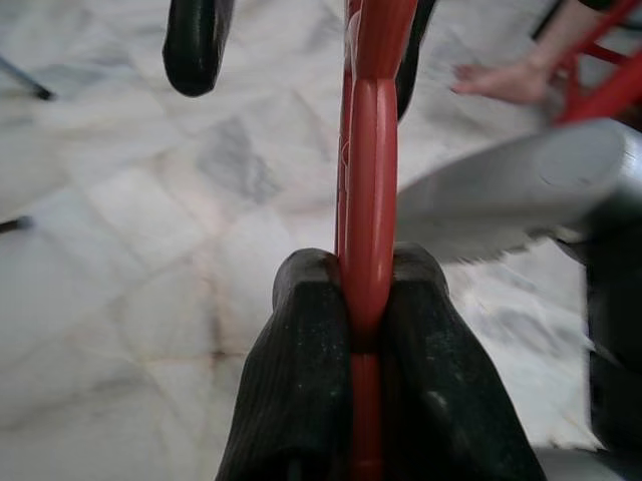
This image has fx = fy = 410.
Q: In this photo, does the point at <24, 284> lie less than 0.67 meters from the point the shot was taken from? True or false?
A: False
Q: Can you estimate how far the point at <63, 455> is from the red bar at <367, 200>? Round it.
A: 0.97 meters
Q: The red bar at <367, 200> is how far from the camera? Round it.
A: 0.07 meters
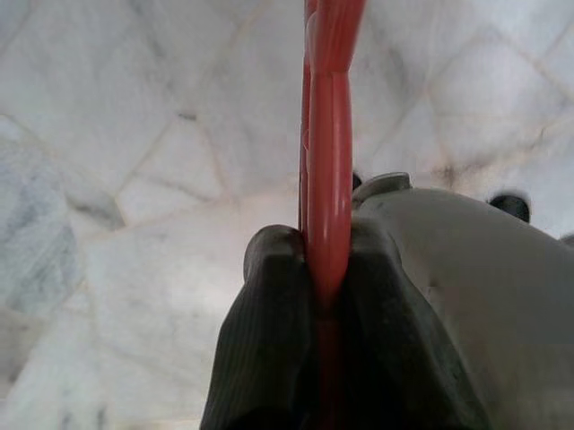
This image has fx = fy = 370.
Q: In this photo, does the point at <162, 318> lie less than 2 meters from the point the shot was taken from? True or false?
A: True
Q: Can you estimate how far the point at <530, 186> is from the point at <474, 30>? Round it.
A: 0.27 meters
Q: The point at <468, 44> is how far from the camera? Round it.
A: 0.57 meters
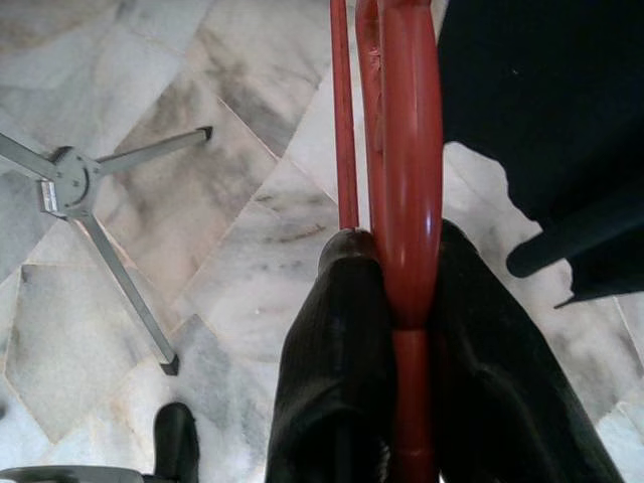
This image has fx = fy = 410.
Q: In this photo, does the point at <61, 233> lie less than 0.4 meters from the point the shot was taken from? True or false?
A: False
Q: Can you estimate how far the point at <185, 296> is from the point at <74, 304>? Round it.
A: 0.22 meters
Q: The point at <185, 296> is how far from the camera? Round it.
A: 0.75 meters
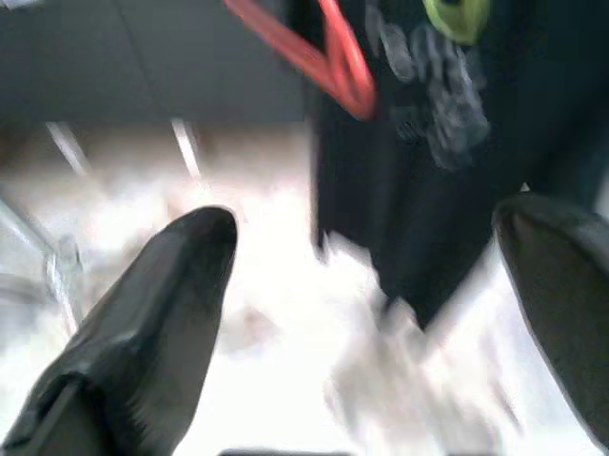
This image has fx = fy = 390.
Q: In this photo, does the black shirt at <428, 143> lie less than 0.19 meters from the point the shot was taken from? True or false?
A: False
Q: Can you estimate how far the point at <180, 227> is from the black shirt at <428, 143>? Round it.
A: 0.38 meters
Q: The point at <457, 410> is how far from the camera? Round it.
A: 0.78 meters
